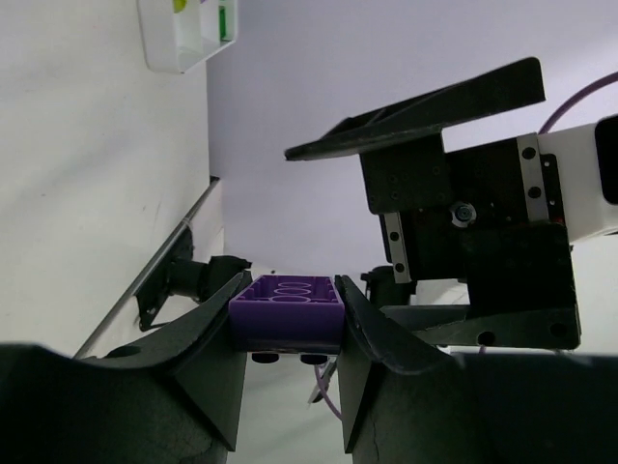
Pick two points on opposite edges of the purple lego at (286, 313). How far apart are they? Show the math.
Physical size ≈ 3.1 cm
Edges: (229, 313), (344, 315)
Size in pixels = √((344 - 229)² + (315 - 313)²) = 115 px
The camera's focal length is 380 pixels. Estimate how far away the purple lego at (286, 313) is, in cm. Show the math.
Distance from the camera = focal length × physical size / size in pixels = 380 × 3.1 / 115 = 10.2 cm
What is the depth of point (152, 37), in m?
0.458
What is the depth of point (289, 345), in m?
0.103
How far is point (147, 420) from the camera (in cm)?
5.6
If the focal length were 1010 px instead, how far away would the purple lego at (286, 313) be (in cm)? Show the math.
Distance from the camera = focal length × physical size / size in pixels = 1010 × 3.1 / 115 = 27.2 cm
